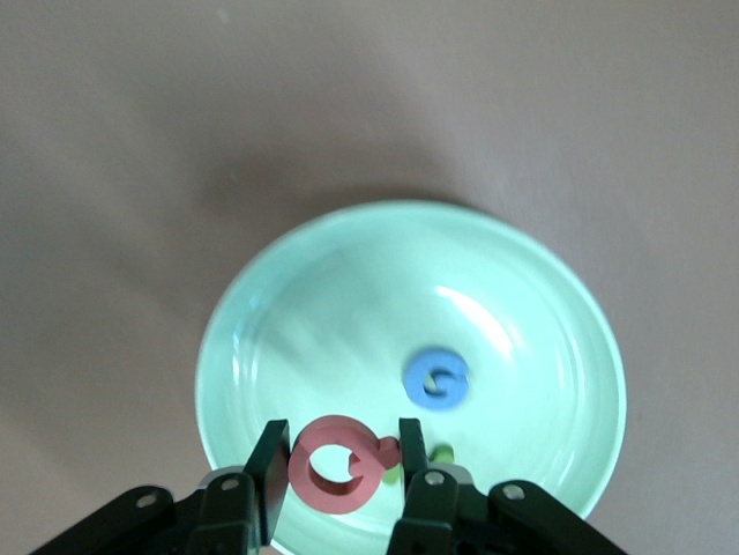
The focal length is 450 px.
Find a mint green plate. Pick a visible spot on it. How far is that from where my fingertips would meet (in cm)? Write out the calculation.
Where the fingertips would meet: pixel (342, 442), depth ≈ 16.4 cm
Mint green plate: pixel (316, 328), depth ≈ 21.7 cm
Forward = object depth - fingertip depth = 21.7 - 16.4 = 5.3 cm
Right of the fingertips ≈ -1.6 cm
Down from the fingertips ≈ -3.6 cm
Total distance = √(forward² + right² + down²) = √(5.3² + (-1.6)² + (-3.6)²) = 6.6 cm
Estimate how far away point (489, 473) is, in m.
0.229
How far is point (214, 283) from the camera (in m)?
0.222
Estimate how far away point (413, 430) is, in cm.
14.6
